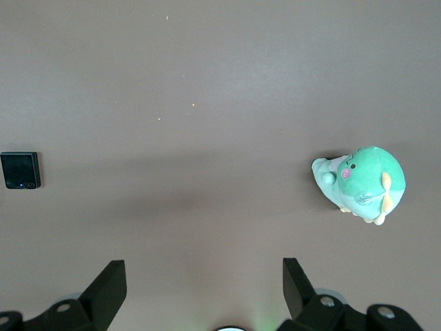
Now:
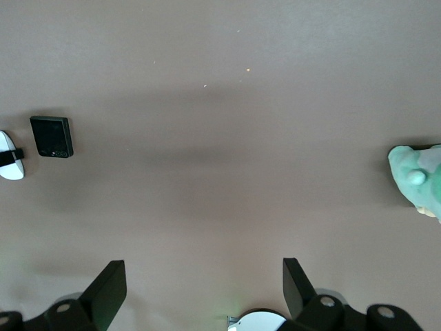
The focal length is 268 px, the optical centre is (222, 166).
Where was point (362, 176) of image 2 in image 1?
[294, 186]
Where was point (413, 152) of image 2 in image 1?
[326, 161]
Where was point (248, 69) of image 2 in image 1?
[193, 105]
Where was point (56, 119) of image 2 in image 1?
[25, 153]
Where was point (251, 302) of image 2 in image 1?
[215, 321]
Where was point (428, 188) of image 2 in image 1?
[337, 185]
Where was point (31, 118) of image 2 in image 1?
[1, 153]
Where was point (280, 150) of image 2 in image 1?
[226, 169]
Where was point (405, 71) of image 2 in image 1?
[311, 101]
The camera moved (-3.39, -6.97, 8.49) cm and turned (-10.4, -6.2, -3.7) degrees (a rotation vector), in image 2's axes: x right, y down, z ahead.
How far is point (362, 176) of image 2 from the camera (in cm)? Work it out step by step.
Match in image 1: (294, 186)
Lens distortion: small
With the camera's turn undone = (294, 186) rotated by (10.4, 6.2, 3.7) degrees = (326, 143)
Shift in x = 326 − 362 = -36 px
Pixels from centre = 326 − 222 = 104 px
Depth = (focal length × move right − pixels from centre × move ahead) / shift = (268 × (-3.39) − 104 × 8.49) / (-36) = (-908.52 − 882.96) / (-36) = -1791.48 / (-36) = 49.8 cm
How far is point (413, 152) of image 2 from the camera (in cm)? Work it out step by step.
Match in image 1: (326, 161)
Lens distortion: small
With the camera's turn undone = (326, 161) rotated by (10.4, 6.2, 3.7) degrees = (365, 118)
Shift in x = 365 − 413 = -48 px
Pixels from centre = 365 − 222 = 143 px
Depth = (focal length × move right − pixels from centre × move ahead) / shift = (268 × (-3.39) − 143 × 8.49) / (-48) = (-908.52 − 1214.07) / (-48) = -2122.59 / (-48) = 44.2 cm
